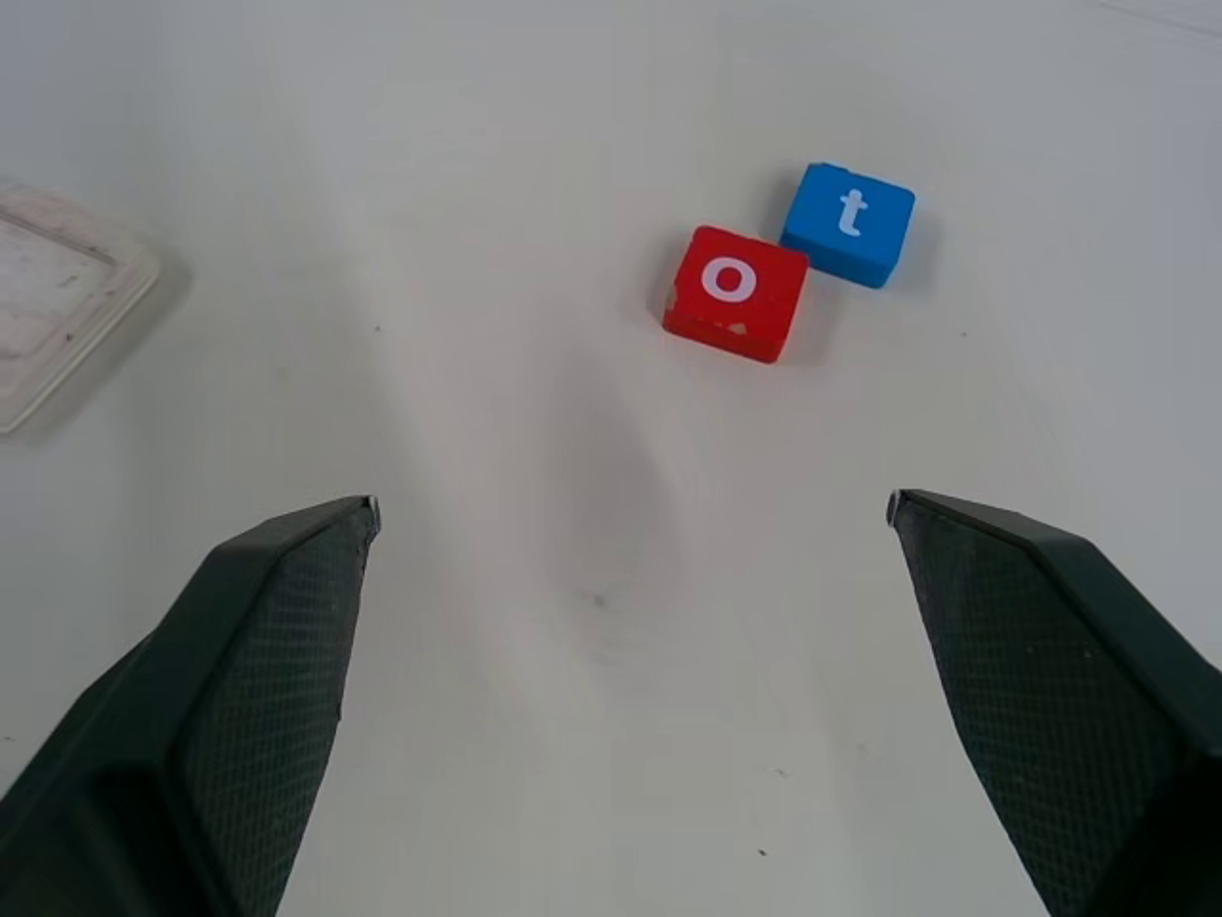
Q: Width of the blue block near (846,220) please. Answer in mm. Answer in a sentence.
A: The real-world width of the blue block near (846,220) is close to 32 mm.
Q: Estimate the distance between the camera and the blue block near (846,220). Answer in mm. Answer in a sentence.
A: In camera coordinates, the blue block near (846,220) has a depth of 210 mm.
